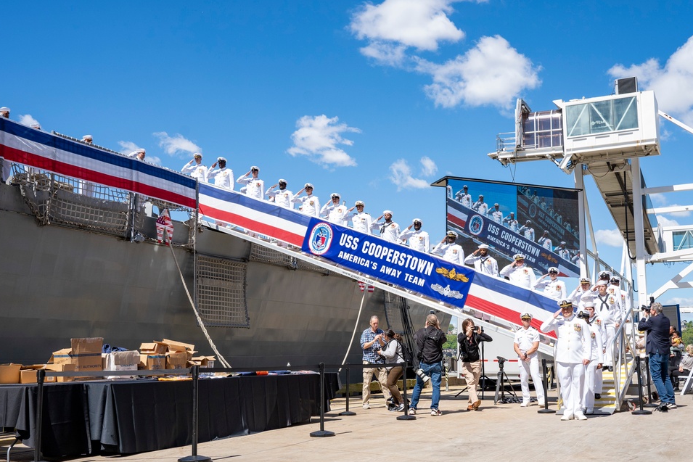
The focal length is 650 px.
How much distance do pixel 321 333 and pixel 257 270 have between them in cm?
367

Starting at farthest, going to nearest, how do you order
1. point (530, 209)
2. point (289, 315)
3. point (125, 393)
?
point (530, 209)
point (289, 315)
point (125, 393)

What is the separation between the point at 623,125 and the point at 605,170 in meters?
2.17

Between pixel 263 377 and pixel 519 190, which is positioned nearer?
pixel 263 377

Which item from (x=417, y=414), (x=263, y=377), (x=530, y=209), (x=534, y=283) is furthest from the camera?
(x=530, y=209)

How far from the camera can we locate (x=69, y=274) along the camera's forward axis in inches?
476

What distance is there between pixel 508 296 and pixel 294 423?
5926mm

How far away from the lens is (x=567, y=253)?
2785 cm

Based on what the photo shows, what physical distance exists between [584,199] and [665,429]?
1375 cm

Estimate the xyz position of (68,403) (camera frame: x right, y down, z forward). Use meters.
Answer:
(-3.01, 1.87, 7.07)

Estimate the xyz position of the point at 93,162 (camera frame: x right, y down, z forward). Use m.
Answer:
(-4.74, -1.28, 12.25)

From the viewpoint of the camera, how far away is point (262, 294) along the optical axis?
1663cm

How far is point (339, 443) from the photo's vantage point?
793 centimetres

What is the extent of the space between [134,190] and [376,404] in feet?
22.2

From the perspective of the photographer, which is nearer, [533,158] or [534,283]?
[534,283]

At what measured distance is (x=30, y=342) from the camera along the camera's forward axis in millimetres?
11393

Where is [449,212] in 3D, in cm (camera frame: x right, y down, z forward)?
(457, -80, 2872)

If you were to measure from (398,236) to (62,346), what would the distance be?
27.0ft

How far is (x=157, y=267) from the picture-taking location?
13.9 m

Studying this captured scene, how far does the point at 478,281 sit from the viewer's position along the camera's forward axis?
46.1 feet

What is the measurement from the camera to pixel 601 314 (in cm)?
1127

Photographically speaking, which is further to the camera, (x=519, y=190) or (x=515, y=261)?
(x=519, y=190)

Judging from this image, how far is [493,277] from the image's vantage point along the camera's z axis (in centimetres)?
1403
